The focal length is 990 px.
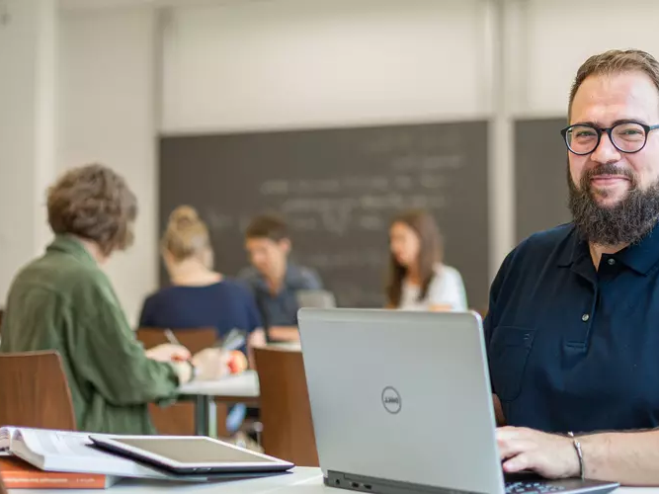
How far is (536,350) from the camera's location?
1760mm

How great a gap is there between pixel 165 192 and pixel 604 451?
6276 millimetres

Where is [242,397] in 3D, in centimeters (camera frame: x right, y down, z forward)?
(-26, 45, 298)

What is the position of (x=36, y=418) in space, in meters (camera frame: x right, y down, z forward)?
(-0.69, 0.40, 2.38)

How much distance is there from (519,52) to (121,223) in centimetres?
432

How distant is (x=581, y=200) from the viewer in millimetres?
1765

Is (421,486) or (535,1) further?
(535,1)

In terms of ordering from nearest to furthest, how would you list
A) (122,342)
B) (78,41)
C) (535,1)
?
(122,342) → (535,1) → (78,41)

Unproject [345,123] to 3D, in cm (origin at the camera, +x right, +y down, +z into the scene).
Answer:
(11, -87, 702)

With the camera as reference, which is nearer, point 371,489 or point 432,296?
point 371,489

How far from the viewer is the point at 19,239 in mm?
7700

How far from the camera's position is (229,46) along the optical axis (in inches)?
291

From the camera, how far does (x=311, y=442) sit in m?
2.53

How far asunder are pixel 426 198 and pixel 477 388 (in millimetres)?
5649

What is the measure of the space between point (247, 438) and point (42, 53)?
12.0 ft

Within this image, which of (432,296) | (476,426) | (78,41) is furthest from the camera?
(78,41)

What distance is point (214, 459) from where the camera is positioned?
151 centimetres

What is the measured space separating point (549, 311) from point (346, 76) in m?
5.47

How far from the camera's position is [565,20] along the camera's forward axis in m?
6.57

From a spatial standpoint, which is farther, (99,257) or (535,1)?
(535,1)

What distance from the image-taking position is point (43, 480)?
143 centimetres

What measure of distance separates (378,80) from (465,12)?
2.51 ft

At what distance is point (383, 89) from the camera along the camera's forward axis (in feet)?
22.9
